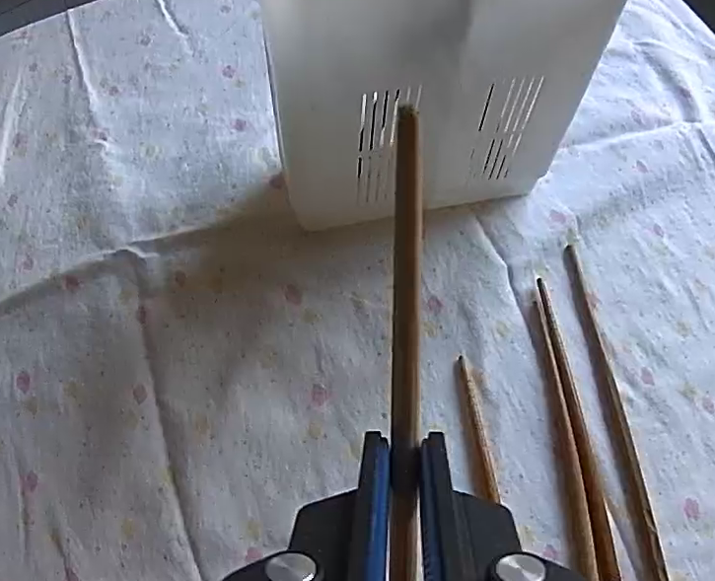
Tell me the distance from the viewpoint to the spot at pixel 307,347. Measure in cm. 27.4 centimetres, roughly.
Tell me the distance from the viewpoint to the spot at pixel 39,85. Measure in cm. 35.7 centimetres, roughly.
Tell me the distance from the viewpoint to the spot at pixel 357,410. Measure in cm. 26.3 centimetres, roughly.
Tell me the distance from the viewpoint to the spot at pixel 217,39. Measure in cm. 37.5 centimetres, roughly.
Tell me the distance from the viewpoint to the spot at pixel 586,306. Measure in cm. 28.9 centimetres, roughly.
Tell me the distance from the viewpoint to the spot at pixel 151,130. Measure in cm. 33.6 centimetres, roughly.
